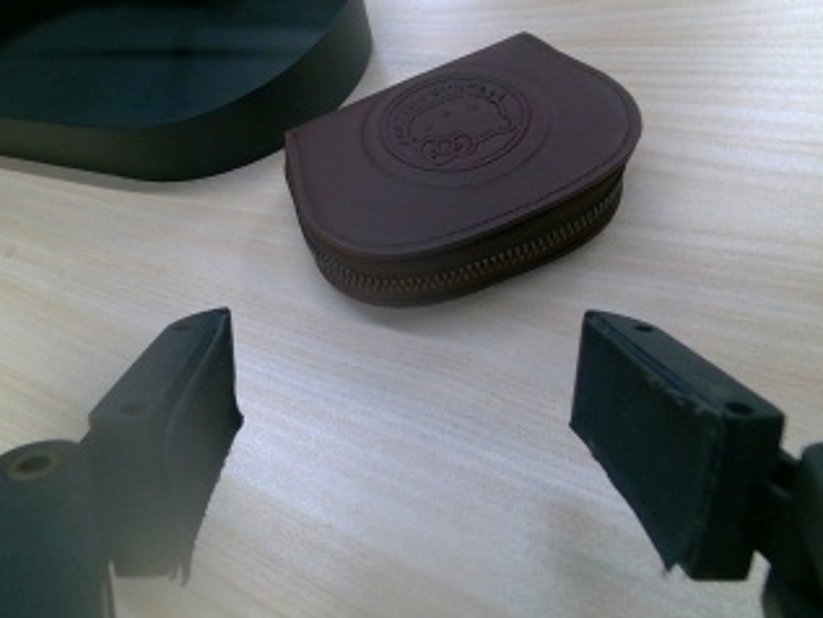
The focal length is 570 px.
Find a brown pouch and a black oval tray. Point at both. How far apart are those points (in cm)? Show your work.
Brown pouch: at (458, 175), depth ≈ 16.8 cm
Black oval tray: at (146, 89), depth ≈ 29.5 cm
Gap across the image ≈ 15.9 cm
Depth gap = 29.5 - 16.8 = 12.7 cm
Distance = √(gap across the image² + depth gap²) = √(15.9² + 12.7²) = 20.3 cm
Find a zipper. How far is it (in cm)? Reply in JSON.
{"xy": [499, 266], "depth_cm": 16.6}
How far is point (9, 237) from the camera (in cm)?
25.3
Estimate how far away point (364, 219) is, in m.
0.167
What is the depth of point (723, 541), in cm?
7.0
